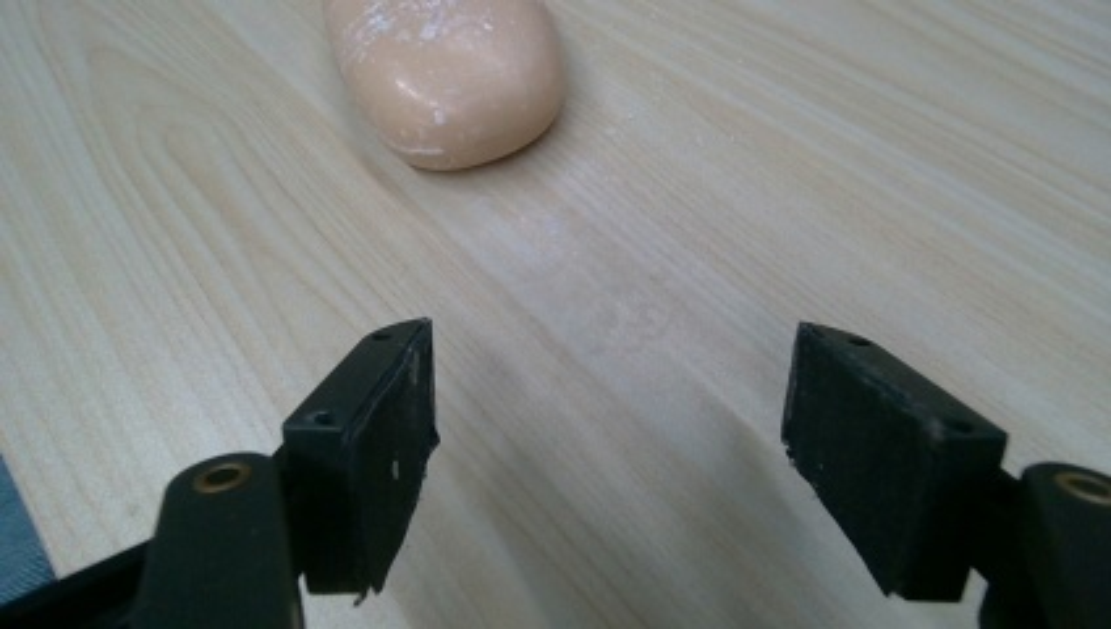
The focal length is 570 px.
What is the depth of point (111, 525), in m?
0.118
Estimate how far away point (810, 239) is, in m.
0.136
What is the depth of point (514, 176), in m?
0.150
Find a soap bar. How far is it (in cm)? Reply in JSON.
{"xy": [449, 61], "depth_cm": 13.4}
